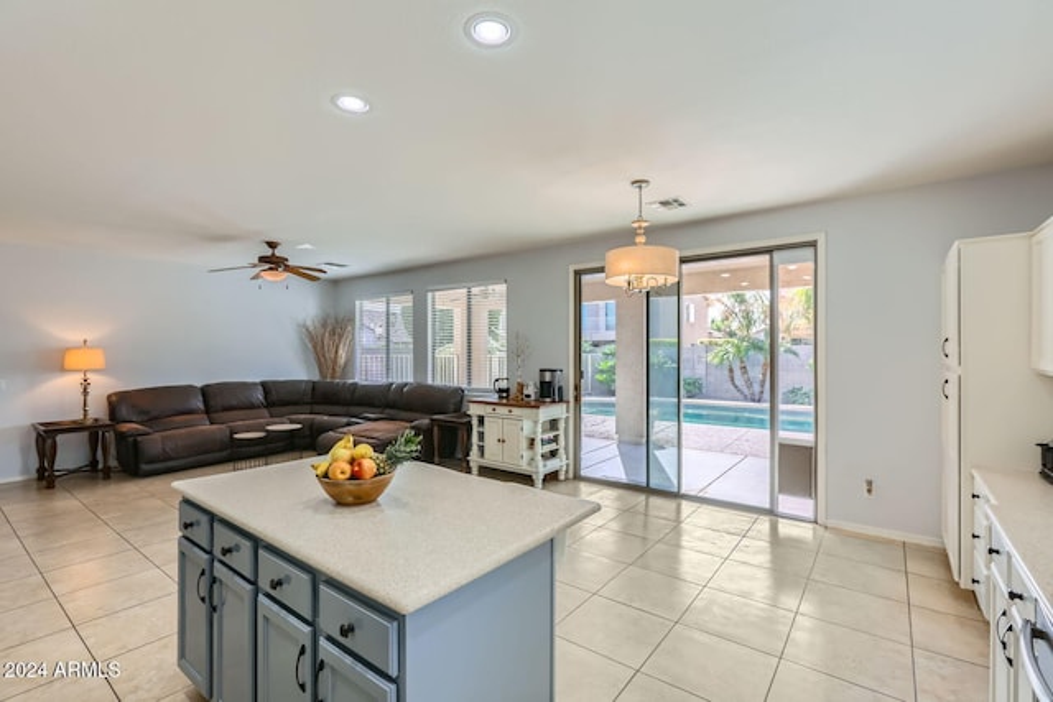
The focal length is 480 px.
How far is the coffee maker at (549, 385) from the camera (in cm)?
526.2
